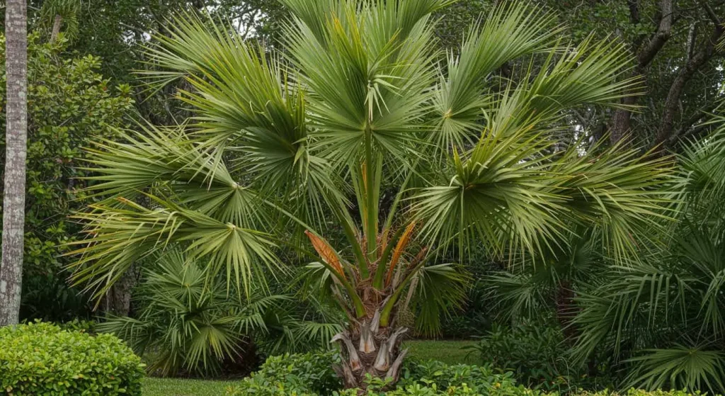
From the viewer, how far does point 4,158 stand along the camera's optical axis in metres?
11.4

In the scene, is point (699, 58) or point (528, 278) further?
point (699, 58)

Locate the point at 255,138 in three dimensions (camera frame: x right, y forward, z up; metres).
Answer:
(-0.80, 5.81, 0.45)

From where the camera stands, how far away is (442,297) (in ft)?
26.5

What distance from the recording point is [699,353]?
721cm

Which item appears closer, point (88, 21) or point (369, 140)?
point (369, 140)

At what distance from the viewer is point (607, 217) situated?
6.17m

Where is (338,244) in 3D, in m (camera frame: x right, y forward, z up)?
(-0.39, 12.54, -0.75)

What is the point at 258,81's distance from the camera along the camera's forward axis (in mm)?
5660

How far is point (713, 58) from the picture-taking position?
574 inches

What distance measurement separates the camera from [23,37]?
27.9ft

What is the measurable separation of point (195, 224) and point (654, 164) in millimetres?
3797

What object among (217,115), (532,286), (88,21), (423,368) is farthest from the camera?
(88,21)

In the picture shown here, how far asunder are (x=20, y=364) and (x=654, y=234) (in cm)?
606

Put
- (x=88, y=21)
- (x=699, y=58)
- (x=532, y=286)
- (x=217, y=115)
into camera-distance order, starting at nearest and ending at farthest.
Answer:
(x=217, y=115) → (x=532, y=286) → (x=699, y=58) → (x=88, y=21)

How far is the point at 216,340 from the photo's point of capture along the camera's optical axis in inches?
403

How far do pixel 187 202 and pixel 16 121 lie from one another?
9.66ft

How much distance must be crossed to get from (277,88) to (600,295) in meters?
4.72

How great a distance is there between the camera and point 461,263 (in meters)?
6.72

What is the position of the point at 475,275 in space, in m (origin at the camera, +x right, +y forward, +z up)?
(2.32, 15.83, -1.60)

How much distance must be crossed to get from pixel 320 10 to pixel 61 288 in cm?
893

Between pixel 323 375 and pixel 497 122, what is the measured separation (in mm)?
2770

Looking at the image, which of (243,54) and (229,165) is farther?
(229,165)
